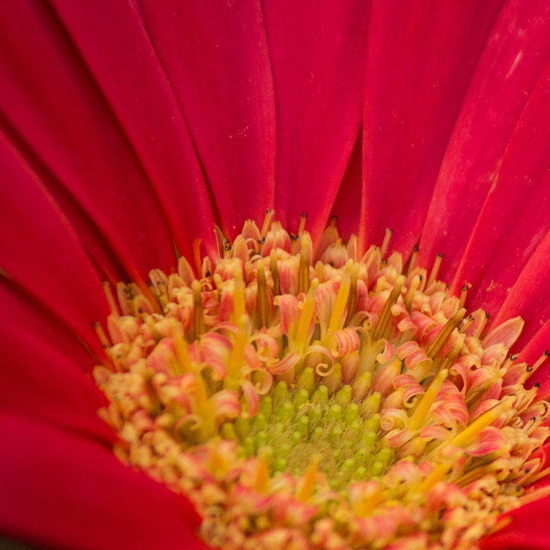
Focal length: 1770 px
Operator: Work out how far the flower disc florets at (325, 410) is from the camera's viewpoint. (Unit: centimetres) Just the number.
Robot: 11.9
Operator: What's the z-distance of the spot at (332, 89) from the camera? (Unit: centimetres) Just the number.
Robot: 12.0
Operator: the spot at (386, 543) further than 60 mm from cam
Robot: yes
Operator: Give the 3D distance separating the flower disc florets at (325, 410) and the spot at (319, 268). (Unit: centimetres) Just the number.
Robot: 1.2
